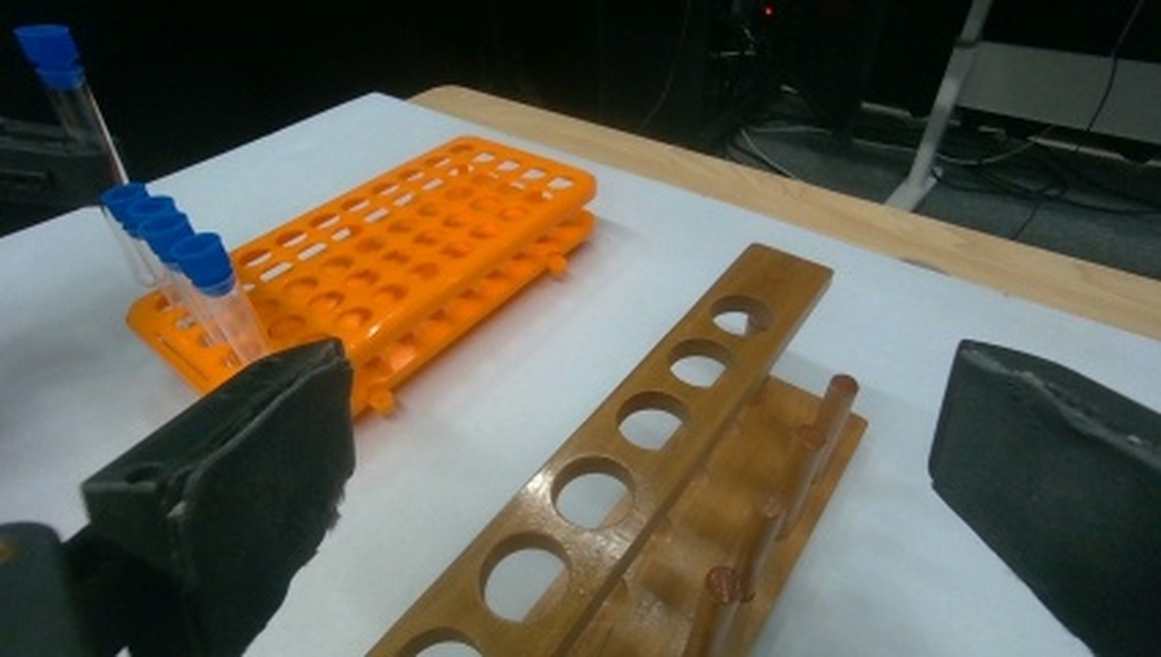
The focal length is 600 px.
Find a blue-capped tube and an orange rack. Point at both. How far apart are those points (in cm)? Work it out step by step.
Blue-capped tube: pixel (198, 253), depth ≈ 20.6 cm
Orange rack: pixel (390, 269), depth ≈ 30.8 cm
Difference in the image plane ≈ 3.5 cm
Depth difference = 30.8 - 20.6 = 10.2 cm
Straight-line distance = sqrt(difference in the image plane^2 + depth difference^2) = sqrt(3.5^2 + 10.2^2) = 10.8 cm
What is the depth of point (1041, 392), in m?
0.069
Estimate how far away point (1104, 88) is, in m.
1.261
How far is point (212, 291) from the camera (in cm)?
21.6
